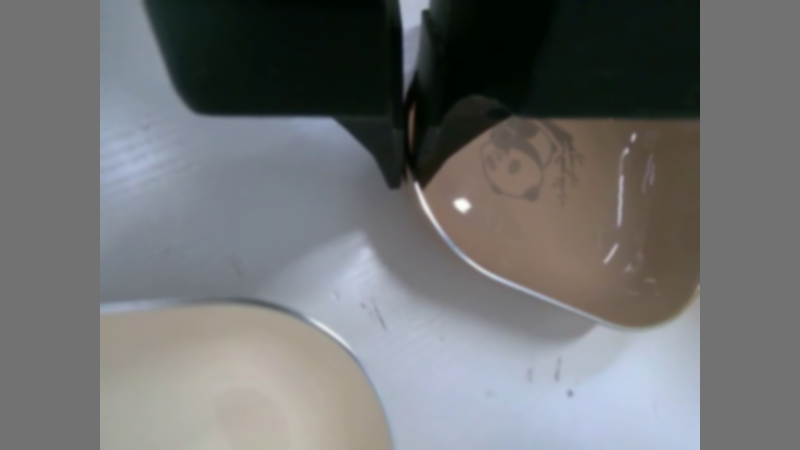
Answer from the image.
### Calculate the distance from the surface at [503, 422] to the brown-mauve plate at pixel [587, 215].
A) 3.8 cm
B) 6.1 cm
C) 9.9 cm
C) 9.9 cm

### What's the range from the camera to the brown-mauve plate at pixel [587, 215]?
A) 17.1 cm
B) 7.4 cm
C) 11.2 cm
A) 17.1 cm

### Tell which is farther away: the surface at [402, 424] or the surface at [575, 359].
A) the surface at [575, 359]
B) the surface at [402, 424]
A) the surface at [575, 359]

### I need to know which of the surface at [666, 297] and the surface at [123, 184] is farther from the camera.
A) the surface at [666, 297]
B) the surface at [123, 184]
A) the surface at [666, 297]

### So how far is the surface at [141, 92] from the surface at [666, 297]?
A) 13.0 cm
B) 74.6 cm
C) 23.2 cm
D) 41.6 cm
C) 23.2 cm

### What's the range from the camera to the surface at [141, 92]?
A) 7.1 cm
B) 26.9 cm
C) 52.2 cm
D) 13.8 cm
D) 13.8 cm

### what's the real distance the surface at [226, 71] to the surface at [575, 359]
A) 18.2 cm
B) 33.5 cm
A) 18.2 cm

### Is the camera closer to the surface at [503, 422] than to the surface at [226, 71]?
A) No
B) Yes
A) No

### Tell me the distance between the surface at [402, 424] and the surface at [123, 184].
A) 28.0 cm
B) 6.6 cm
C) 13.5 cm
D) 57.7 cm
C) 13.5 cm

